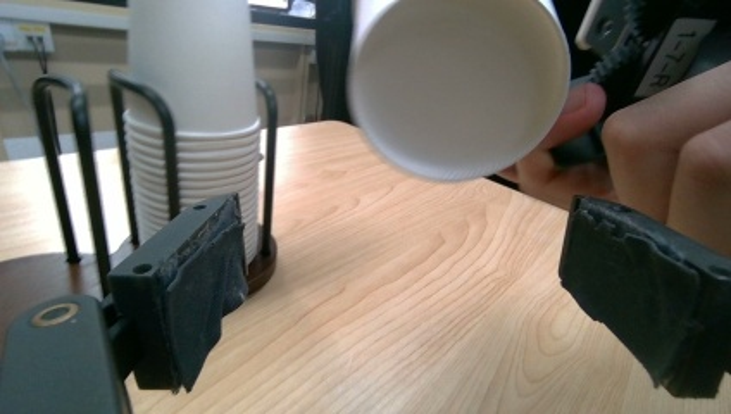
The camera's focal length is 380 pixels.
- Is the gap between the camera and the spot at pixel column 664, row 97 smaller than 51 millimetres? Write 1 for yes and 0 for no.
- 0
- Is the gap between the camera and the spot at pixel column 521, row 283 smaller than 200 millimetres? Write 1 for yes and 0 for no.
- 0
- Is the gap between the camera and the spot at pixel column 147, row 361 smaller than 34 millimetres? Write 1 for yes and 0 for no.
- 0
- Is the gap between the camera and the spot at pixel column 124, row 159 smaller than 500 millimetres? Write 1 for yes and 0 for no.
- 1
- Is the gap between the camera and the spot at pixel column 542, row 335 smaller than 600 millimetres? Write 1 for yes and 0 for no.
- 1
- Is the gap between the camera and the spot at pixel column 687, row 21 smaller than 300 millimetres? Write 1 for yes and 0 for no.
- 1
